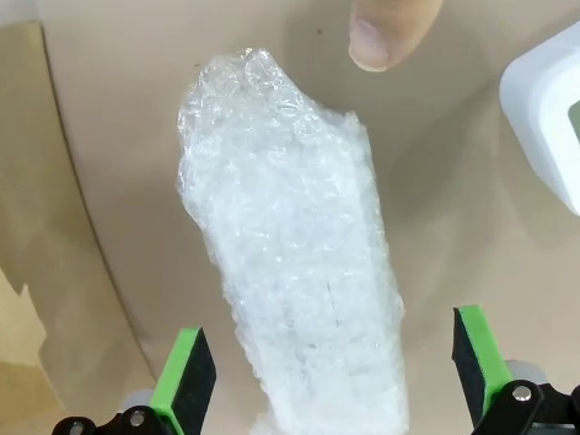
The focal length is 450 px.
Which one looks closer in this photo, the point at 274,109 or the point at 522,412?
the point at 522,412

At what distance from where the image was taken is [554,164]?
0.499 ft

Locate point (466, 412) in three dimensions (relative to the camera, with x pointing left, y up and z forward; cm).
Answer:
(-12.1, -13.8, 27.7)

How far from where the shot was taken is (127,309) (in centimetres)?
25.8

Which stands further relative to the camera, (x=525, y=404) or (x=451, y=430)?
(x=451, y=430)

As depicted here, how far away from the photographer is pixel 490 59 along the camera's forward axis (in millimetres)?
179

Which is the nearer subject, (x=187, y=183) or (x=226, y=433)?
(x=187, y=183)

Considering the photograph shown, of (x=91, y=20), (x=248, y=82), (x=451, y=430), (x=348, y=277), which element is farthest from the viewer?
(x=451, y=430)

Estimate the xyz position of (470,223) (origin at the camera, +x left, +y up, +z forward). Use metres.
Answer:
(-0.091, -0.003, 0.214)

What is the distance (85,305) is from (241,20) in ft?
0.53

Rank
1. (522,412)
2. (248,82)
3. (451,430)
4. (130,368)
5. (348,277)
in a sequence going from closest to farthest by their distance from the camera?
1. (522,412)
2. (248,82)
3. (348,277)
4. (130,368)
5. (451,430)

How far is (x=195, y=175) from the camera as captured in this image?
13.1 centimetres

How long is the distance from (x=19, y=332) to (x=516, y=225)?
13.07 inches

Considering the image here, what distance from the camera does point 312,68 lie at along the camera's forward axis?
18.9cm

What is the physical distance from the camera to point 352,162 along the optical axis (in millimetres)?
129

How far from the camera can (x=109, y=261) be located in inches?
9.59

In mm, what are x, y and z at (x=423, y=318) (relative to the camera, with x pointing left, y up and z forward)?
(-75, -58, 242)

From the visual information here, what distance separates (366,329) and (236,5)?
0.14 metres

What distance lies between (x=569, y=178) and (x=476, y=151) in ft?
0.17

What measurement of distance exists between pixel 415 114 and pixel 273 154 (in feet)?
0.32

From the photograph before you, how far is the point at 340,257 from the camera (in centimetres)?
14.1

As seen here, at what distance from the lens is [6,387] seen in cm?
27.8

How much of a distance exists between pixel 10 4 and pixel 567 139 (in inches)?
10.64
